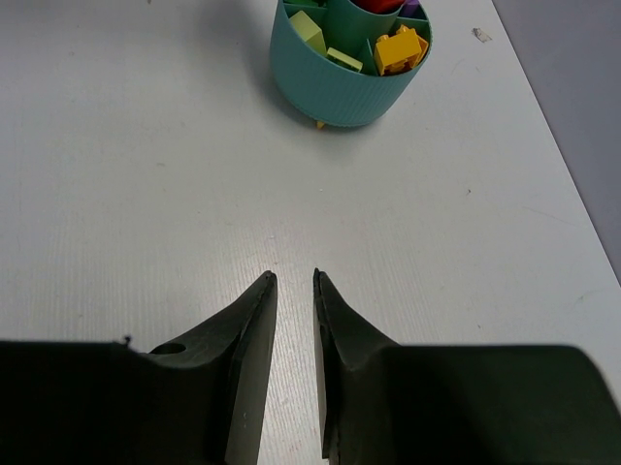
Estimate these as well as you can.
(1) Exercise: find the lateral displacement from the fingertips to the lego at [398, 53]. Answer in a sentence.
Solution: Seen from the wrist camera, the lego at [398, 53] is offset from the fingertips by 2.9 inches to the right.
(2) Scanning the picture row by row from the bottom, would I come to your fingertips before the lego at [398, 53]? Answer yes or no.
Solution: Yes.
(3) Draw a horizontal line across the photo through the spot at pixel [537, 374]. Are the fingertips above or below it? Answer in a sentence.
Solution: The fingertips appear above the spot at pixel [537, 374] in the photo.
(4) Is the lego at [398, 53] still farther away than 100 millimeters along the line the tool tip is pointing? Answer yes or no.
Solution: Yes.
